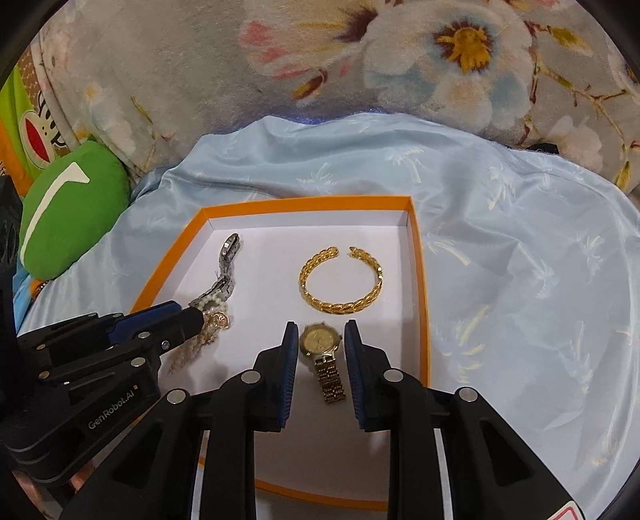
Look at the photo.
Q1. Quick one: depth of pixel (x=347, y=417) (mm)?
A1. about 117 mm

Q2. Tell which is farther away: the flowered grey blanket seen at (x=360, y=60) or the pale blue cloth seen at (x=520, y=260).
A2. the flowered grey blanket

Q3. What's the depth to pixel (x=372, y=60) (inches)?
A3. about 8.0 in

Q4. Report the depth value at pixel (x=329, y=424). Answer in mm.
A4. about 116 mm

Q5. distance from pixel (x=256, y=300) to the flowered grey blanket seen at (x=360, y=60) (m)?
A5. about 0.279 m

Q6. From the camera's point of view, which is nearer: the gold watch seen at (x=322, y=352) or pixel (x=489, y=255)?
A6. the gold watch seen at (x=322, y=352)

